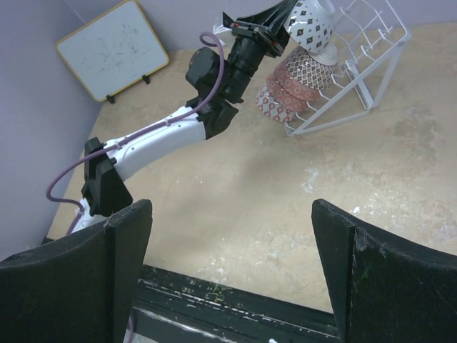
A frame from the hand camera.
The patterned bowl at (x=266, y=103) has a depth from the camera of 25.1 inches.
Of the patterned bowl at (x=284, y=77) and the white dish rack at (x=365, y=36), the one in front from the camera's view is the patterned bowl.
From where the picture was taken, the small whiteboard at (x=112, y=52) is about 35.4 inches away.
